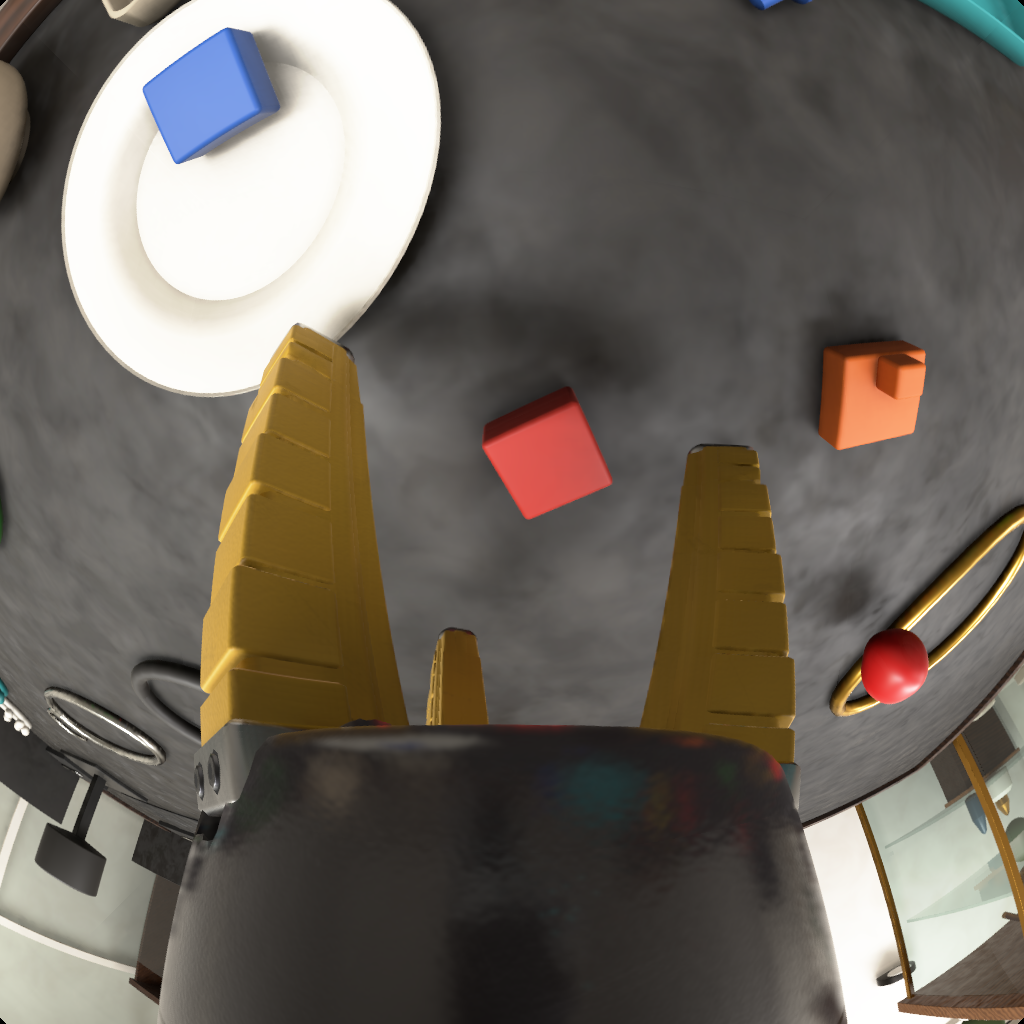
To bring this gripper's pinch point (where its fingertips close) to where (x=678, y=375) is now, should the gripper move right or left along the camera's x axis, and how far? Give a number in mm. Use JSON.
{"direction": "right", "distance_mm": 63}

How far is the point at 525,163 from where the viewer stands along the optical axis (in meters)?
0.101

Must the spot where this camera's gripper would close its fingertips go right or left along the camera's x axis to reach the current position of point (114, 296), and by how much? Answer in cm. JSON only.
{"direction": "left", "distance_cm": 14.0}

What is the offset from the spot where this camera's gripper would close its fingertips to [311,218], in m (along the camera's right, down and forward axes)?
(-0.058, -0.088, -0.033)

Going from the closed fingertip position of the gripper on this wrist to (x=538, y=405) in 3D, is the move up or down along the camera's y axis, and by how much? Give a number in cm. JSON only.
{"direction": "up", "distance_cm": 3.2}

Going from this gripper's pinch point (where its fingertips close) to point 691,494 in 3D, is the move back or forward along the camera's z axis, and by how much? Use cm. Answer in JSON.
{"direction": "back", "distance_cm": 3.1}

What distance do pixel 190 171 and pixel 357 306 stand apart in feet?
0.295

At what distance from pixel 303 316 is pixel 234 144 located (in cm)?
7.2

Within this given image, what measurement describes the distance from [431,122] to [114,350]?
13.5cm

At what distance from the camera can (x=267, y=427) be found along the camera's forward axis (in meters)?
0.063

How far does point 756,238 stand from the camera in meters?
0.111

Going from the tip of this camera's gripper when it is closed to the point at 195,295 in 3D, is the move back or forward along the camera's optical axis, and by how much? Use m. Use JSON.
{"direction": "back", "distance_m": 0.024}

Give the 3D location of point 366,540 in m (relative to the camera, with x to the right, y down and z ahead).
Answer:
(-0.024, 0.005, 0.069)

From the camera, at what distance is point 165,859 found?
88.6 cm

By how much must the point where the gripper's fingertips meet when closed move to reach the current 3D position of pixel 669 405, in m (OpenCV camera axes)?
(0.061, -0.036, 0.012)

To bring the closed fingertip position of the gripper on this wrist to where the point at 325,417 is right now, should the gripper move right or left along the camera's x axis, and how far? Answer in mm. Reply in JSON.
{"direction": "left", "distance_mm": 32}

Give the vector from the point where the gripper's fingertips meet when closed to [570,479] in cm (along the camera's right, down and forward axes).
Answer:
(2.3, -0.8, 0.8)

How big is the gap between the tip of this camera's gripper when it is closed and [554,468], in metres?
0.022

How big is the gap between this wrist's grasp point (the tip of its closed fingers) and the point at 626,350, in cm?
6.7

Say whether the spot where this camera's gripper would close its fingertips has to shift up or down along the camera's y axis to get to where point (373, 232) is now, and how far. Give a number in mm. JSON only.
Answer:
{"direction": "up", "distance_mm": 74}
